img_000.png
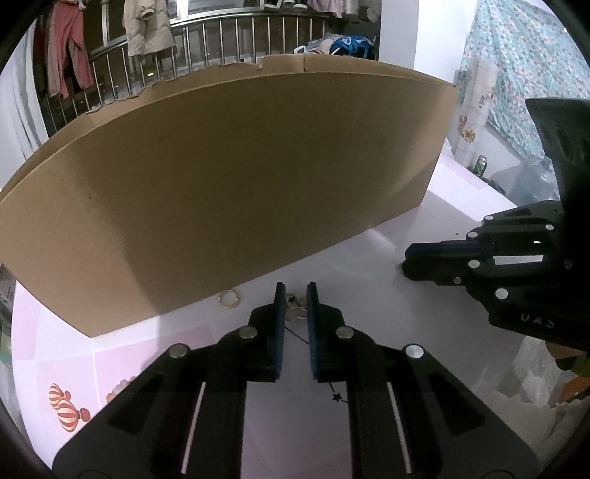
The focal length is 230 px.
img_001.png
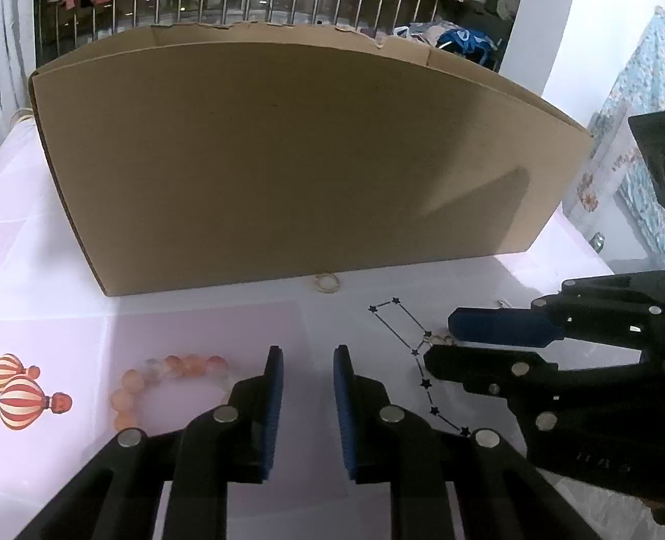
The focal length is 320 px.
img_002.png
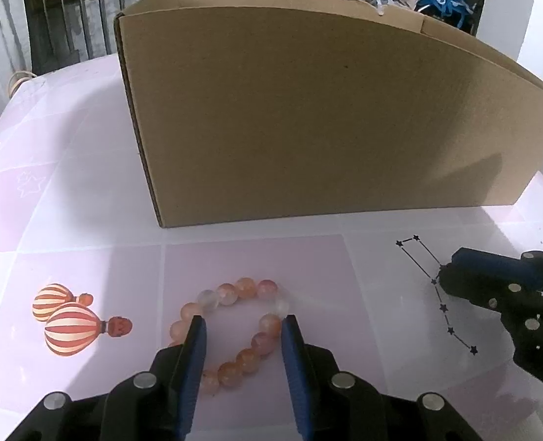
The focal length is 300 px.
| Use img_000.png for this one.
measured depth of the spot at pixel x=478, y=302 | 11.9 cm |
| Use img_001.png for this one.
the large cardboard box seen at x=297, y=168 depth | 11.3 cm |
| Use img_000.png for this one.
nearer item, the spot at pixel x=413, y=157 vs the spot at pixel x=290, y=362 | the spot at pixel x=290, y=362 |
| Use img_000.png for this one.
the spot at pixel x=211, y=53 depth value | 145.4 cm |
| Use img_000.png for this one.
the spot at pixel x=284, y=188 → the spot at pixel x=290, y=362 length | 8.9 cm |
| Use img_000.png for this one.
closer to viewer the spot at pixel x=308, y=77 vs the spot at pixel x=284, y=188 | the spot at pixel x=308, y=77 |
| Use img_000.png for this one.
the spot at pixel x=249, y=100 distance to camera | 6.6 cm |
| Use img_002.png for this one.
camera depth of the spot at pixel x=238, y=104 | 11.5 cm |
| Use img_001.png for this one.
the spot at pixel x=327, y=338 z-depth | 14.1 cm |
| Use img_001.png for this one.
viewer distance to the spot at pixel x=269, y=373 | 9.8 cm |
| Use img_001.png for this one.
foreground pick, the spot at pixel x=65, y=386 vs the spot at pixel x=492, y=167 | the spot at pixel x=65, y=386 |
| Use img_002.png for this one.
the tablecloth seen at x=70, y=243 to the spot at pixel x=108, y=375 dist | 8.4 cm |
